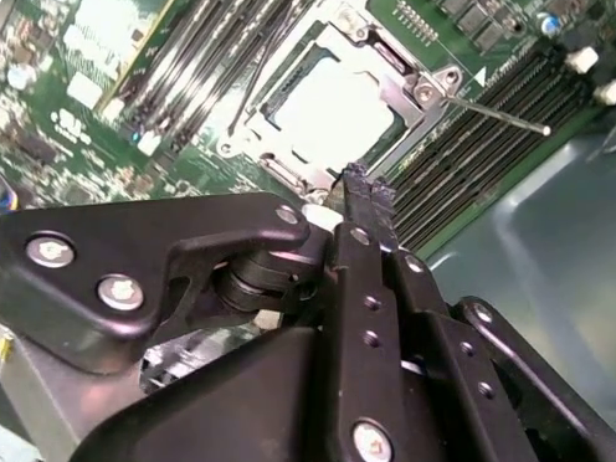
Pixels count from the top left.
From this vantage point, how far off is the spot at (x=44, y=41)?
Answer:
Somewhere near 21.9 centimetres.
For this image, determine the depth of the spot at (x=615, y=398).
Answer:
Maybe 14.3 centimetres.
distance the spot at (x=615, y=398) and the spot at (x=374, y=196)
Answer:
Around 9.4 centimetres.
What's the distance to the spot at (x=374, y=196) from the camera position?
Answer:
I'd say 15.2 centimetres.
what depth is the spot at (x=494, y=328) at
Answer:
The depth is 11.1 centimetres.
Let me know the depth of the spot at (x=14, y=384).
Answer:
Estimated at 7.2 centimetres.
